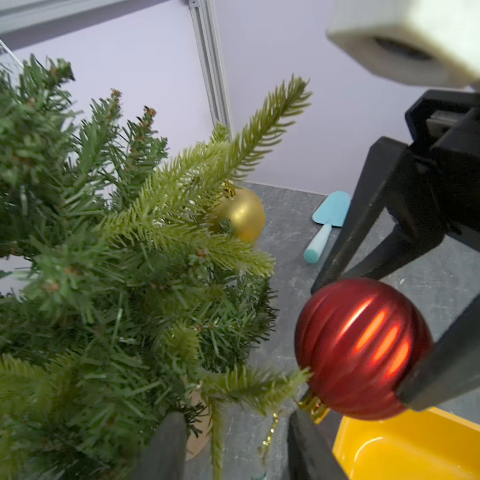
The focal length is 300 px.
(1) Suppose the gold ornament seen at (240, 208) leans over sideways onto the red ornament seen at (363, 331). Which side of the gold ornament seen at (240, 208) should be propped, right or left, camera's view?
[A] left [B] right
Solution: [B] right
(2) Which edge of the photo, left or right, is the red ornament seen at (363, 331) nearer to?
[A] left [B] right
Solution: [B] right
(3) In image coordinates where y increases downward, which object has the smaller y value: the gold ornament seen at (240, 208) or the red ornament seen at (363, 331)?
[A] the gold ornament [B] the red ornament
Solution: [A] the gold ornament
(4) Pulled directly away from the camera, would the gold ornament seen at (240, 208) lead the way ahead of the red ornament seen at (363, 331)?
[A] yes [B] no
Solution: [A] yes
